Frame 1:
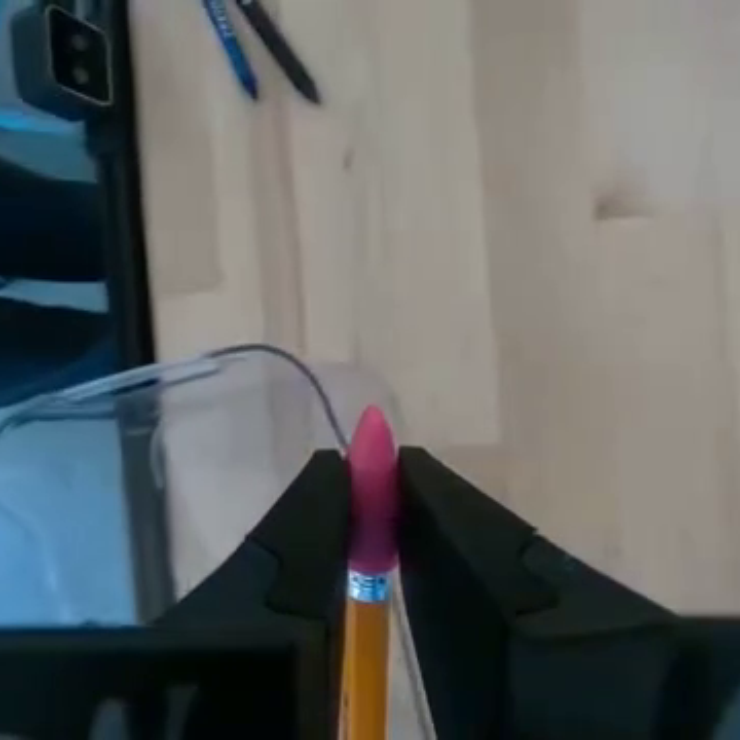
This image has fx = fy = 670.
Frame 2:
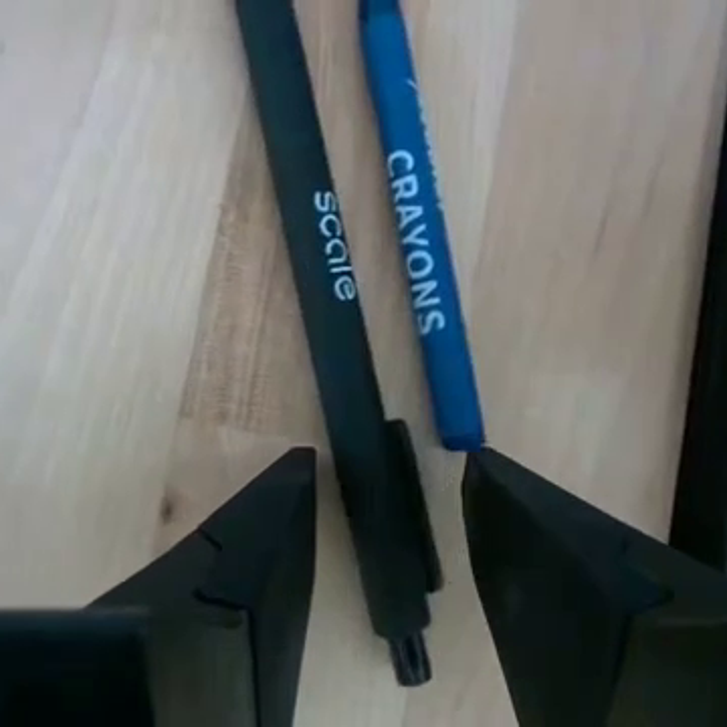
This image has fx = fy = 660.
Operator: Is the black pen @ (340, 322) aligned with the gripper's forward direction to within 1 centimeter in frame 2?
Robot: No.
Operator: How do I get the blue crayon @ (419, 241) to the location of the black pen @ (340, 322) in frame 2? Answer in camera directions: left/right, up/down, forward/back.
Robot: 1.3 centimeters left / 1.4 centimeters down / 0.5 centimeters back.
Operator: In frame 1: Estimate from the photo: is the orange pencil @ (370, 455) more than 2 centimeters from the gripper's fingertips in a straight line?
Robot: No.
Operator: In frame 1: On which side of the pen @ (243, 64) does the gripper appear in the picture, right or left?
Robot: Right.
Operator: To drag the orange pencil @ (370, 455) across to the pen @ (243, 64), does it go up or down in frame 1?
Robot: Up.
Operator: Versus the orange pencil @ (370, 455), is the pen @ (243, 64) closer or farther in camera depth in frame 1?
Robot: Farther.
